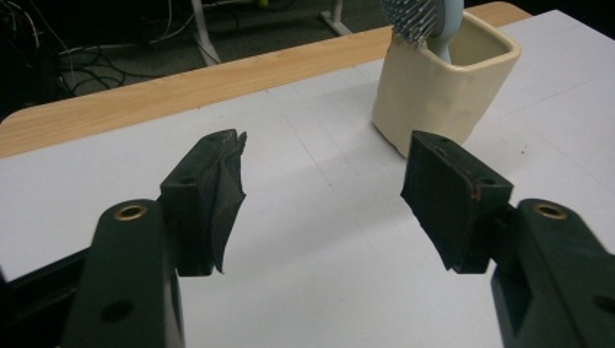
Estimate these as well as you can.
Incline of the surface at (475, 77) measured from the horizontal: 85°
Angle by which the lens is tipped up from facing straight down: 38°
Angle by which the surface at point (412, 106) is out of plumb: 2°
